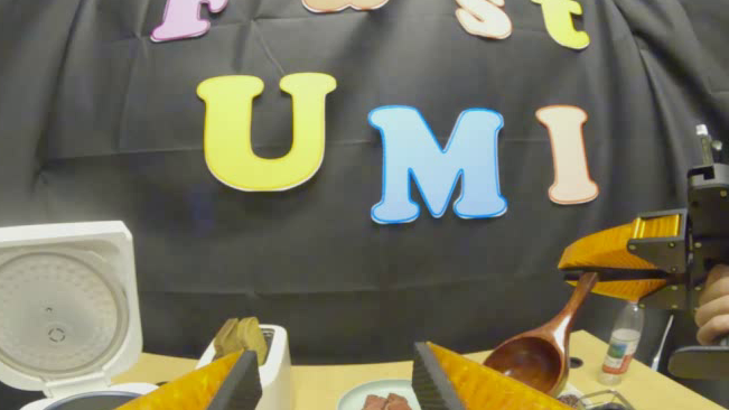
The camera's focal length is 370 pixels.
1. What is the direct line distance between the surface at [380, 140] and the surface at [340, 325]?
Best guess: 55.1 cm.
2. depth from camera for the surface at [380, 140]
Around 87.7 cm.
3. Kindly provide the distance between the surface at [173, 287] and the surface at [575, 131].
I'd say 122.5 cm.
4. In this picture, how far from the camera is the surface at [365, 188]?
Around 87.8 cm.
